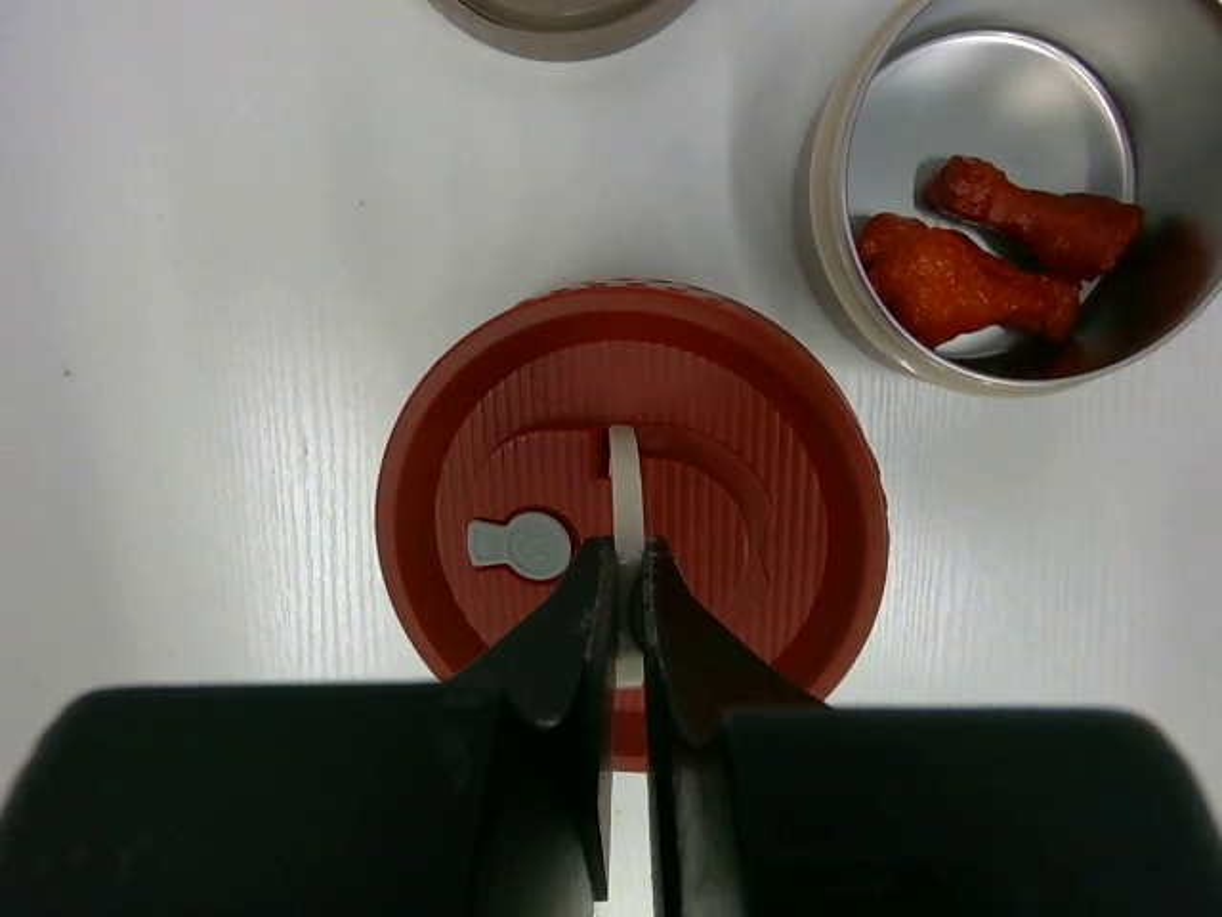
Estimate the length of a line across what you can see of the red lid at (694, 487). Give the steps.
Real size ≈ 10.6 cm
Endpoints: (380, 470), (885, 498)
Size in the image = √((885 − 380)² + (498 − 470)²) = 506 px
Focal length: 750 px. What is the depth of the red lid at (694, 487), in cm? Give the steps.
Depth = focal length × real size ÷ size in the image = 750 × 10.6 ÷ 506 = 15.7 cm
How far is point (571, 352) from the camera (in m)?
0.16
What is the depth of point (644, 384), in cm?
15.9
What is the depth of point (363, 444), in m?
0.26
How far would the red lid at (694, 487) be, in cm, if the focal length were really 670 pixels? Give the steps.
Depth = focal length × real size ÷ size in the image = 670 × 10.6 ÷ 506 = 14.0 cm
